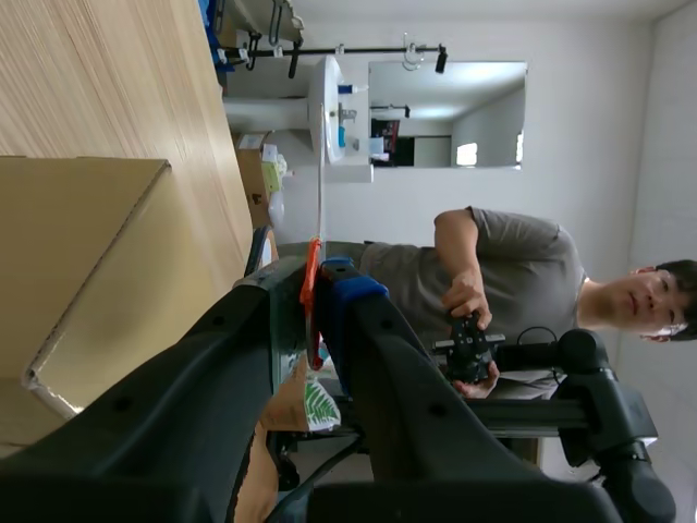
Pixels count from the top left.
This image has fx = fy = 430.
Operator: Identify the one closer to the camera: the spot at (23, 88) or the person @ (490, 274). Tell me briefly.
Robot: The spot at (23, 88) is closer to the camera.
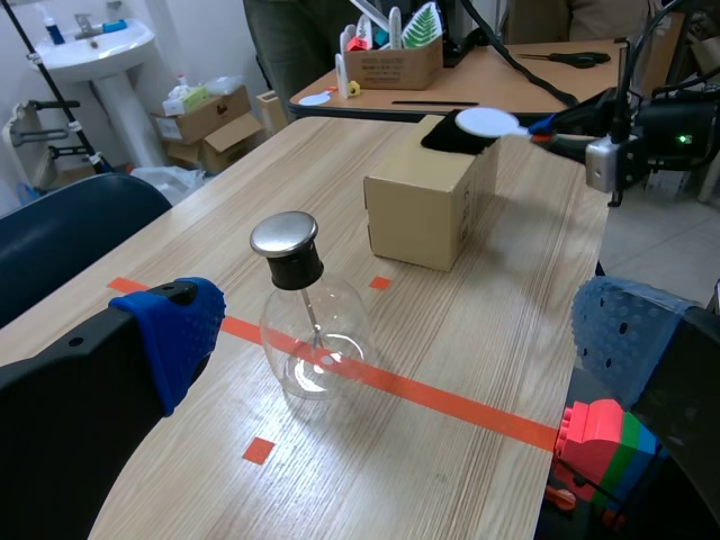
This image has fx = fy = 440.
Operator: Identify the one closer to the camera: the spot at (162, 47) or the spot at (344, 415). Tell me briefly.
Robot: The spot at (344, 415) is closer to the camera.
